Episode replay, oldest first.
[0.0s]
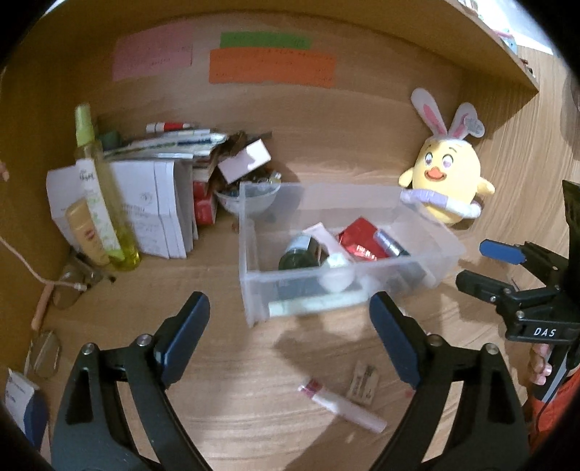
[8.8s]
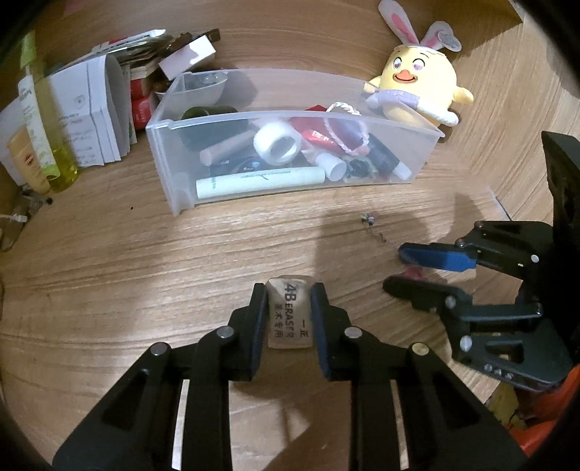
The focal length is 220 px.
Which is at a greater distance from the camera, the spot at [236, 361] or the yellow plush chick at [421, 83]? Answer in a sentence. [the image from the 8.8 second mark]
Looking at the spot at [236, 361] and the yellow plush chick at [421, 83], the one further back is the yellow plush chick at [421, 83].
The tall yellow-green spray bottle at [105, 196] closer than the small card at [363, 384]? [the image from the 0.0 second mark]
No
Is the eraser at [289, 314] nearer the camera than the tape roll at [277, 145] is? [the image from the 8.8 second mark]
Yes
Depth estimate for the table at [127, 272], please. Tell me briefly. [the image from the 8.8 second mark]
The depth of the table at [127, 272] is 12.4 cm.
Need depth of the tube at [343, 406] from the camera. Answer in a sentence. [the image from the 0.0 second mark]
Measured from the camera, the tube at [343, 406] is 13.3 cm away.
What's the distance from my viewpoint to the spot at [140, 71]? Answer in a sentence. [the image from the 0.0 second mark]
Seen from the camera, the spot at [140, 71] lies at a depth of 23.0 cm.
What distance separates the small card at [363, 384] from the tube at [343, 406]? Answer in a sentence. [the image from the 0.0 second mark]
The Euclidean distance from the small card at [363, 384] to the tube at [343, 406] measures 2.9 cm.
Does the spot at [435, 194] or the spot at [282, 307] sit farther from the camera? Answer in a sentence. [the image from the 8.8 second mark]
Between the spot at [282, 307] and the spot at [435, 194], the one that lies farther from the camera is the spot at [435, 194].
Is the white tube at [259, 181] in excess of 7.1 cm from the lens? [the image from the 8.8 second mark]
Yes
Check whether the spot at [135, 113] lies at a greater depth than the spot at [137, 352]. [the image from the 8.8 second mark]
Yes
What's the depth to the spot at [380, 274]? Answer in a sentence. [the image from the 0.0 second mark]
The camera sees the spot at [380, 274] at a depth of 19.5 cm.
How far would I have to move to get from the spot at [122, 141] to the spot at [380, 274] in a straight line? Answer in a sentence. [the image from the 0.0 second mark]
Measured point to point, the spot at [122, 141] and the spot at [380, 274] are 44.5 cm apart.
